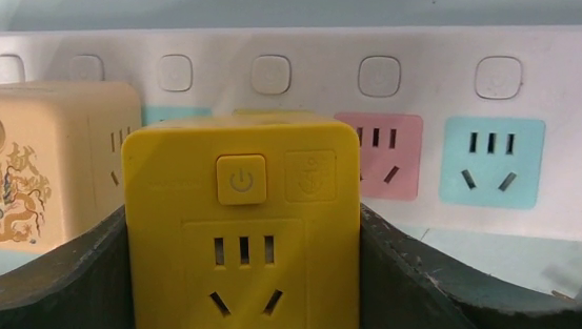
Question: Looking at this photo, what's the depth of the spot at pixel [36, 248]?
Answer: roughly 5.8 in

Question: Please report the distance between the lens and the spot at pixel [154, 83].
Answer: roughly 7.5 in

Question: Using depth, how far is the spot at pixel [545, 247] from the spot at pixel [370, 3]?
Answer: roughly 5.2 in

